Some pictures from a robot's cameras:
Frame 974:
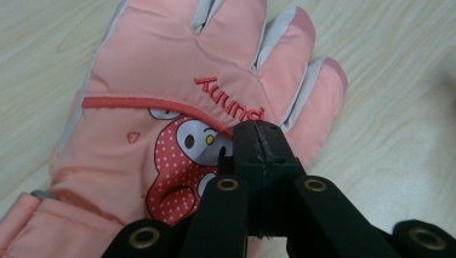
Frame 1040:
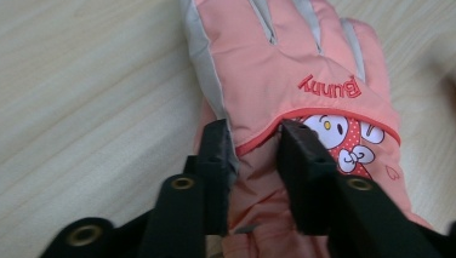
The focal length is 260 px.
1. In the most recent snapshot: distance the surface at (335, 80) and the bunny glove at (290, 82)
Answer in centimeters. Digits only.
2.1
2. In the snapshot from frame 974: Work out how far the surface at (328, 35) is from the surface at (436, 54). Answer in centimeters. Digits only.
6.8
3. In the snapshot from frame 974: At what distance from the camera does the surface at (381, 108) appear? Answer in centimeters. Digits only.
14.5
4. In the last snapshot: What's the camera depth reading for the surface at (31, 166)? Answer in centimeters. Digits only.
12.5
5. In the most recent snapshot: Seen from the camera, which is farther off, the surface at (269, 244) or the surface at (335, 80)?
surface at (335, 80)
